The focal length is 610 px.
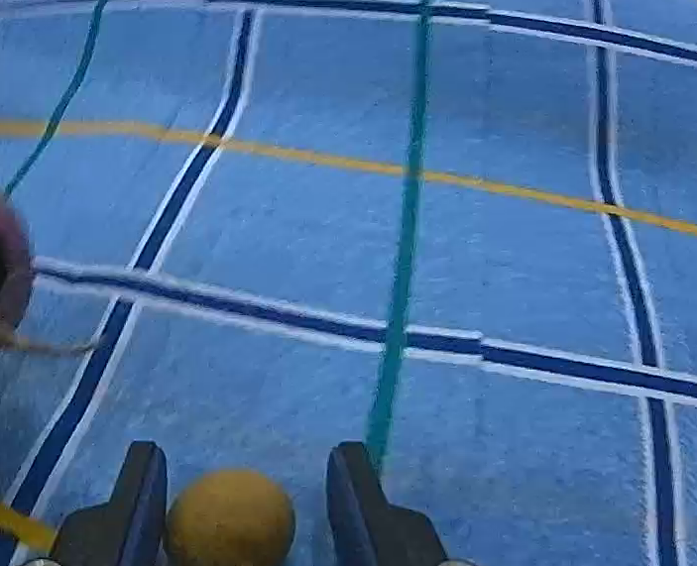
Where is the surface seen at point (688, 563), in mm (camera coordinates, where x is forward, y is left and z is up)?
(118, -84, -64)

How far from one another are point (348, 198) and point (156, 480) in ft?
0.423

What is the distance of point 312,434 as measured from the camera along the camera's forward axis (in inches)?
5.69

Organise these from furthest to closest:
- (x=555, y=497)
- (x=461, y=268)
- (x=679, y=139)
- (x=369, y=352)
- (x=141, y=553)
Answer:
(x=679, y=139)
(x=461, y=268)
(x=369, y=352)
(x=555, y=497)
(x=141, y=553)

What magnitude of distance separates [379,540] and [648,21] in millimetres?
240

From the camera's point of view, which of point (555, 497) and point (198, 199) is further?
point (198, 199)

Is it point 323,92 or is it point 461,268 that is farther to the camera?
point 323,92

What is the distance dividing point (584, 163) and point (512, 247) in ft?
0.213

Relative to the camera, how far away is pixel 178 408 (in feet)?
0.483

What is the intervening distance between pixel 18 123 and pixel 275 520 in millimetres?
225

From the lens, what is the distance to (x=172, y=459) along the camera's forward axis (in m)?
0.137

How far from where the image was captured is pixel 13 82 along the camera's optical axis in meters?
0.253

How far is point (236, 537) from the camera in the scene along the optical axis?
4.18 inches

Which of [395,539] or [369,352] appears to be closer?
[395,539]

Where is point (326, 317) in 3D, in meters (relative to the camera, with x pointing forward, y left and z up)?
(0.171, 0.006, -0.010)

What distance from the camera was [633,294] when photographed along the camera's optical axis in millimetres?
181

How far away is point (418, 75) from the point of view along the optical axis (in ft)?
0.783

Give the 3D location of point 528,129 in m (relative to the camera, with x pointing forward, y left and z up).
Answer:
(0.232, -0.074, 0.061)

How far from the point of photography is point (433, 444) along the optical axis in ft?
0.468

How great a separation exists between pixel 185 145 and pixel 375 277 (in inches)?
3.88

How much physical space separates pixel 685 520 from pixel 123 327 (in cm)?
16.1

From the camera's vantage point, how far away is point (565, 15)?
0.228 meters

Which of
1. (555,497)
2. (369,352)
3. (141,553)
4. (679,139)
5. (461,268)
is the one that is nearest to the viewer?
(141,553)
